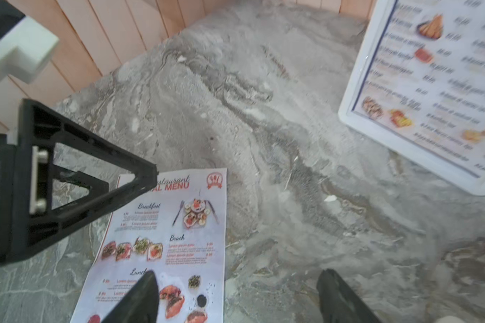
> My fingers vs the colourful Special Menu at (165, 233): how far apart, left to right? In centimeters, please. Reply in plain English.
About 8.7 centimeters to the left.
> How far forward of the tool tip is the colourful Special Menu at (165, 233), along the tool axis? In centimeters, please. Reply in plain English.
13.2 centimeters.
